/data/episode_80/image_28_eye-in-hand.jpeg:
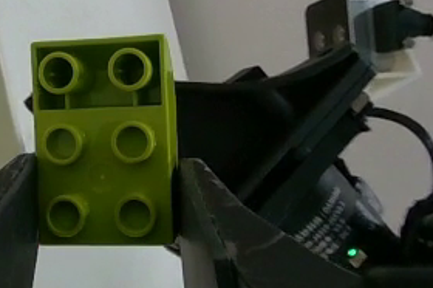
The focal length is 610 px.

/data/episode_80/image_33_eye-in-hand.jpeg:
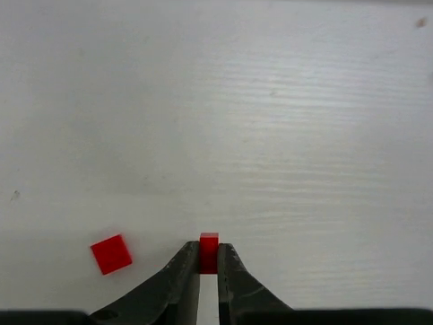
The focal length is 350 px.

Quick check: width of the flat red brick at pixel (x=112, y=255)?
1.7 cm
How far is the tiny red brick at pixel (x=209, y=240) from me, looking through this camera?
15.4 cm
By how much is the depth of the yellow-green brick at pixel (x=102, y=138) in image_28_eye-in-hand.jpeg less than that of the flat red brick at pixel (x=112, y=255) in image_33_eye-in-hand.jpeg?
3.3 cm
